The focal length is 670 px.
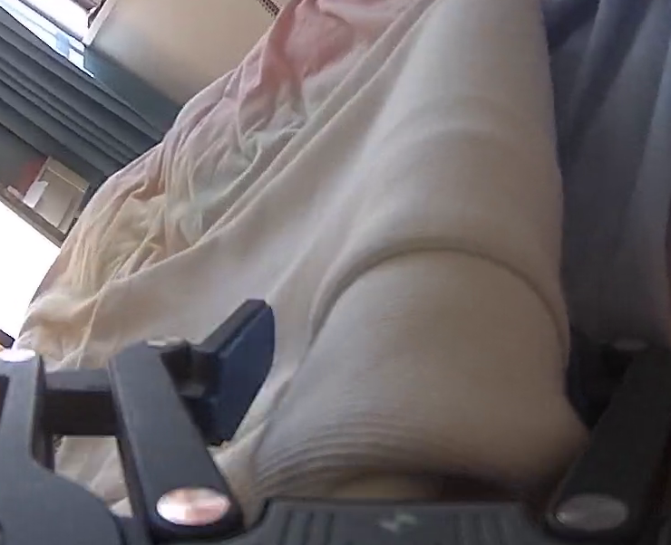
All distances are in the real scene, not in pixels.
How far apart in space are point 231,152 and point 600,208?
330 mm

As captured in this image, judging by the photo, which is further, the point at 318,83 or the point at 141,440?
the point at 318,83

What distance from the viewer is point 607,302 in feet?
0.49

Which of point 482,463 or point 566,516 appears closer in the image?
point 566,516

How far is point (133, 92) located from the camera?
1.86 meters

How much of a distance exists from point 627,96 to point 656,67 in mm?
12

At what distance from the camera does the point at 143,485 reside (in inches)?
2.65

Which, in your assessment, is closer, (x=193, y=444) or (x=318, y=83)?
(x=193, y=444)

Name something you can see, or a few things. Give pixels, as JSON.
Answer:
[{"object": "sleeve", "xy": [437, 358]}]

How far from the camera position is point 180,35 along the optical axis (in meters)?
1.78

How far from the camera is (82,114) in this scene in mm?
1856

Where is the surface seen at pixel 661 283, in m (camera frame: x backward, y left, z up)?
(-0.136, -0.070, -0.004)

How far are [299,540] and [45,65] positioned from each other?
6.478 feet

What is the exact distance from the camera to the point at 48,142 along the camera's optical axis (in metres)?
1.93

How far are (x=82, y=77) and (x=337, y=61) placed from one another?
5.176 feet

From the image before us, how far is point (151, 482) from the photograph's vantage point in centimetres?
6.7

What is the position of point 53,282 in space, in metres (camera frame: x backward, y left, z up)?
(-0.706, 0.312, -0.020)

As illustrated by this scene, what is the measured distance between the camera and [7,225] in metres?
1.50
